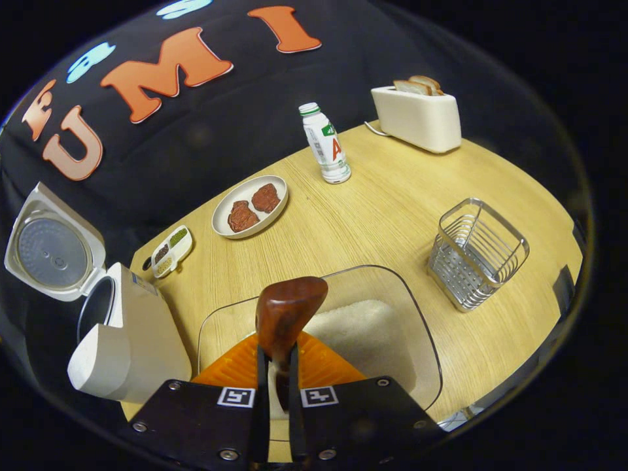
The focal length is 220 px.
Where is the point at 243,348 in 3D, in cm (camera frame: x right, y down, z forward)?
(-3.7, 7.4, 9.9)

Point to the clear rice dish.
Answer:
(418, 327)

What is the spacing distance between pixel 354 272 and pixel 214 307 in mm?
251

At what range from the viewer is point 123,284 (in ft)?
0.712

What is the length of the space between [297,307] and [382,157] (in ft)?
1.488

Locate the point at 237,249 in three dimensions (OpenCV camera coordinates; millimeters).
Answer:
(-153, 32, 401)

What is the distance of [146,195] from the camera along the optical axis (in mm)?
522

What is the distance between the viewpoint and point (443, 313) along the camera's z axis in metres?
0.200

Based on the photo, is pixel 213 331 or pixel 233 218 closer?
pixel 213 331

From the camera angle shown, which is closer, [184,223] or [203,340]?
[203,340]

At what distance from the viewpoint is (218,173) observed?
60.2 cm

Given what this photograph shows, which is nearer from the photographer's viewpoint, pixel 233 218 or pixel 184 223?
pixel 233 218

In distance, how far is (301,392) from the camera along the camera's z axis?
0.061m

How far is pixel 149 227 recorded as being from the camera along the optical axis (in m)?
0.599

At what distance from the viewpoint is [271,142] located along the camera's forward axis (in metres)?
0.599

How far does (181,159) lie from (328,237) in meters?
0.530

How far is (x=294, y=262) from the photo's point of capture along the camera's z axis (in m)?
0.333

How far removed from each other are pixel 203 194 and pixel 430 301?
0.709 metres
